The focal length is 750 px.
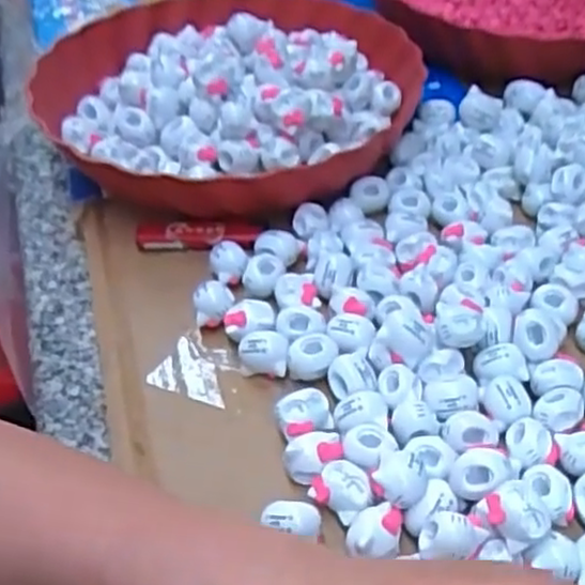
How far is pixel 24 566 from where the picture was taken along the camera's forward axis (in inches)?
9.72

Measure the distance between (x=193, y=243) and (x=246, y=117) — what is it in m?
0.079

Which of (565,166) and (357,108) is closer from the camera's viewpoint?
(565,166)

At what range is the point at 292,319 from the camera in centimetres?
38.9

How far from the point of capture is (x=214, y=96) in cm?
46.7

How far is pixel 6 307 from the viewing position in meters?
0.695

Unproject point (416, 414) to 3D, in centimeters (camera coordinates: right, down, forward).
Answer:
(5.6, 5.5, 33.2)

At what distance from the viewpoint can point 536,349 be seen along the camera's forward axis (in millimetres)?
353

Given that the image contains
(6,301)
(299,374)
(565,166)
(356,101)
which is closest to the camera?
(299,374)

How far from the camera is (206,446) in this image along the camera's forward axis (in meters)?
0.364

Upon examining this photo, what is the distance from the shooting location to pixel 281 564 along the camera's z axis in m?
0.221

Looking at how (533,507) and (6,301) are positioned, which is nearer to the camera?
(533,507)

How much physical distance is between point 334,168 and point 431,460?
0.193 metres

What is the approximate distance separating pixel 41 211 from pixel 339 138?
193 millimetres

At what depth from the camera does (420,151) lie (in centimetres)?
49.4

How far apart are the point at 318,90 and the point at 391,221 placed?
3.61 inches

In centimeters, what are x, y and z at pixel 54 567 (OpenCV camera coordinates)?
(-7.5, 8.7, 24.1)

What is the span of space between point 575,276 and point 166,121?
0.861ft

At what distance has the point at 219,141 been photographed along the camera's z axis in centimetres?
46.9

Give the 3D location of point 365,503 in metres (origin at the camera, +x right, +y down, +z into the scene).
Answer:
(0.030, 0.088, 0.306)

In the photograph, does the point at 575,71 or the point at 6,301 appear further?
the point at 6,301

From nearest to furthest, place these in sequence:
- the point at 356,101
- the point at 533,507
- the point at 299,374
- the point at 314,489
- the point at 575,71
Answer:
the point at 533,507 < the point at 314,489 < the point at 299,374 < the point at 356,101 < the point at 575,71

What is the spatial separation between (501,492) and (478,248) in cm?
17.6
